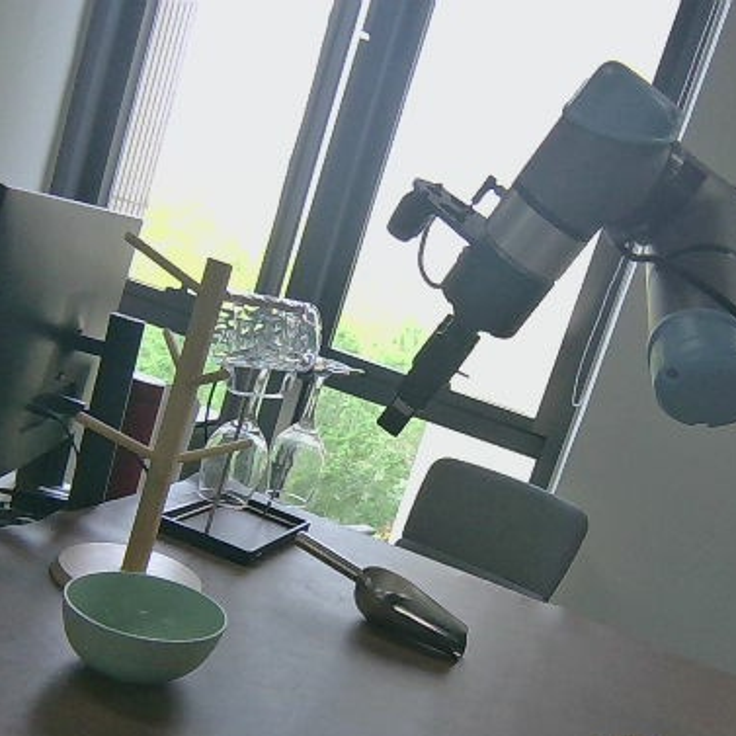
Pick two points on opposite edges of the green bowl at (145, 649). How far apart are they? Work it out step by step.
True span ≈ 13.1 cm
Edge pixels: (65, 627), (225, 627)
Apparent span = 225 - 65 = 160 px
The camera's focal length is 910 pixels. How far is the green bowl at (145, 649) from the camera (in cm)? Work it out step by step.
Distance from the camera = focal length * true span / apparent span = 910 * 13.1 / 160 = 74.5 cm
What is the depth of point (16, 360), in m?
0.957
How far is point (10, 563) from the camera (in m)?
0.880
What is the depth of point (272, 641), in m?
0.908
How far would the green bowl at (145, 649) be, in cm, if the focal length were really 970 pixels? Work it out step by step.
Distance from the camera = focal length * true span / apparent span = 970 * 13.1 / 160 = 79.4 cm
